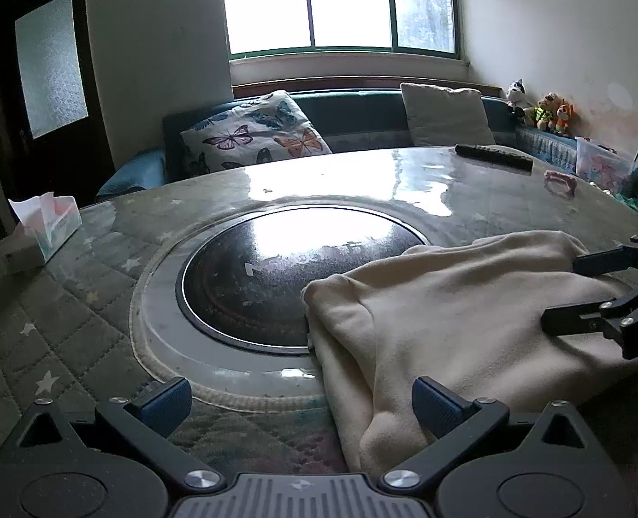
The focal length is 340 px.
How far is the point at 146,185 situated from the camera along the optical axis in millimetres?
1167

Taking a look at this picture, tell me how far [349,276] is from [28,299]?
350 millimetres

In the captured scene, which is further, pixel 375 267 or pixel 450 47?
pixel 450 47

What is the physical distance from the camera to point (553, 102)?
1754 mm

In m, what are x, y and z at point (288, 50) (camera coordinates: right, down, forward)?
(-0.212, -1.645, 2.323)

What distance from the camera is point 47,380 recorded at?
187 mm

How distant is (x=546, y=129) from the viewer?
185.4cm

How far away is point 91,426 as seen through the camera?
72mm

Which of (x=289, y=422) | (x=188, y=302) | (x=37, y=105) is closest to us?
(x=289, y=422)

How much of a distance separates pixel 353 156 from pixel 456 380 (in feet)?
1.68

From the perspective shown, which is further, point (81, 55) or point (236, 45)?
point (236, 45)

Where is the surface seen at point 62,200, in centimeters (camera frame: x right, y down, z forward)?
(-37.8, -10.0, 40.2)

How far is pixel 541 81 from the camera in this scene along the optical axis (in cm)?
183.4

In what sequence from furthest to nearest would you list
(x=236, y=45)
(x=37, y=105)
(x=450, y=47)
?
1. (x=450, y=47)
2. (x=236, y=45)
3. (x=37, y=105)

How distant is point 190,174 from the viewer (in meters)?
1.54

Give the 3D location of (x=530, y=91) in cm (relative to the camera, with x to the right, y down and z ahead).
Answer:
(156.1, -128.4, 197.6)

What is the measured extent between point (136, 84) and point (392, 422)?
6.766 ft

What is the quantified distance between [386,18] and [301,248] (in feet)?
9.65

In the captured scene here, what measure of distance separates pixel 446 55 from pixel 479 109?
3.810 ft

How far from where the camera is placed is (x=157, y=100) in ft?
5.38

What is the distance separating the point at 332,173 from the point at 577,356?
43.0cm

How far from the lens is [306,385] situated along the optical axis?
19.0cm

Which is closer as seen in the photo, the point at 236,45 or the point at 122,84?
the point at 122,84
